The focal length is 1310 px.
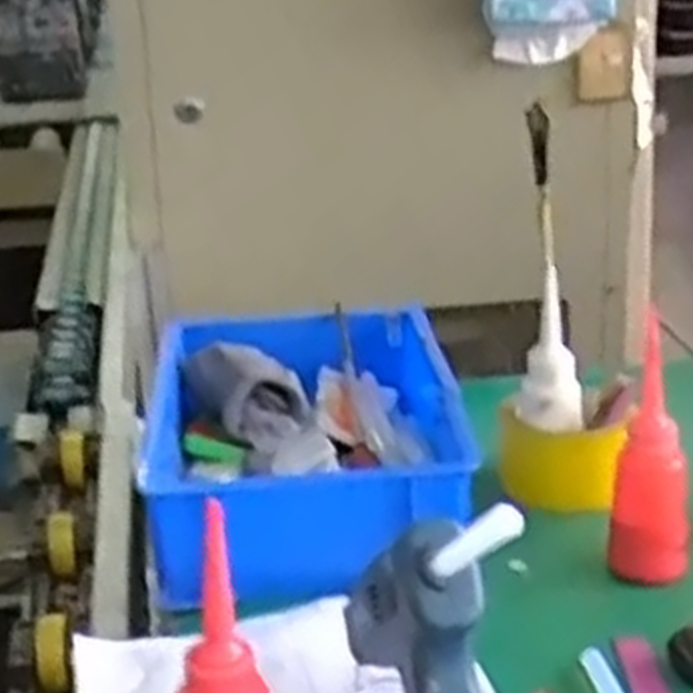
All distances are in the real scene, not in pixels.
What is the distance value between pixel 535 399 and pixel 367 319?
0.693 feet

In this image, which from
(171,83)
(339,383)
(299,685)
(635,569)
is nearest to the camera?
(299,685)

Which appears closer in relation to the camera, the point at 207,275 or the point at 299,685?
the point at 299,685

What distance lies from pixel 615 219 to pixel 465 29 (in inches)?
15.29

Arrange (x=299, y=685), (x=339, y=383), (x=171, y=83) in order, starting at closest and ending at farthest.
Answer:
1. (x=299, y=685)
2. (x=339, y=383)
3. (x=171, y=83)

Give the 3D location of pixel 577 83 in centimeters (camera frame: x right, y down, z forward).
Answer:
(33.2, -37.9, 186.1)

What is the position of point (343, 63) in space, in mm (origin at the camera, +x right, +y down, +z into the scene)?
(-4, -398, 1839)

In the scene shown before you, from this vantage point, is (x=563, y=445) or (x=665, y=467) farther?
(x=563, y=445)

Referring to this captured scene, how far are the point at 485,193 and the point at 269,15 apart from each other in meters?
0.39

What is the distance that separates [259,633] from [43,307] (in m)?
0.82

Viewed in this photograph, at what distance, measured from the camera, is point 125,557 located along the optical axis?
0.88 meters

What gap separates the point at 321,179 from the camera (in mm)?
1879

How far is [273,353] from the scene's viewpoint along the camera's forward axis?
1.07 m

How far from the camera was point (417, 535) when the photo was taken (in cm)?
57.9

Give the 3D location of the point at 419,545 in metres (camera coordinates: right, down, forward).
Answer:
(0.032, 0.087, 0.578)

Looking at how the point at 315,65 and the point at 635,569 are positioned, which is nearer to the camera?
the point at 635,569

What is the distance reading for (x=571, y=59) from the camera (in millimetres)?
1826

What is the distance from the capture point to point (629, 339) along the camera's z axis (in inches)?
80.08

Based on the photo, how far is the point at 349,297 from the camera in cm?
191.0

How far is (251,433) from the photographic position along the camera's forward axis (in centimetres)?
95.6

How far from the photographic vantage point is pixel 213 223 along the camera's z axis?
6.122 feet

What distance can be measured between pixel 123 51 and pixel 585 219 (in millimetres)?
710

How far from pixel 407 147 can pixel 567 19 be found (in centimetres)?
29.3
